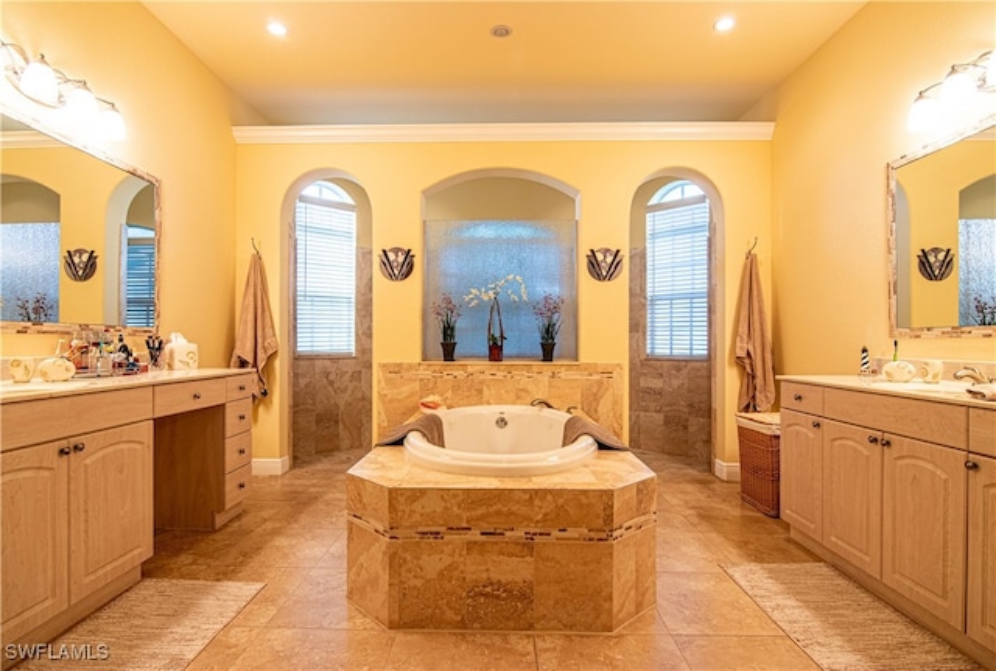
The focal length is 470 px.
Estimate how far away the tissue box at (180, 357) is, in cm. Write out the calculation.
Endpoints: (163, 356), (198, 356)
Actual size ≈ 20.2 cm
Size in pixels = 198 − 163 = 35 px
Depth = focal length × actual size ÷ size in pixels = 470 × 20.2 ÷ 35 = 271.3 cm
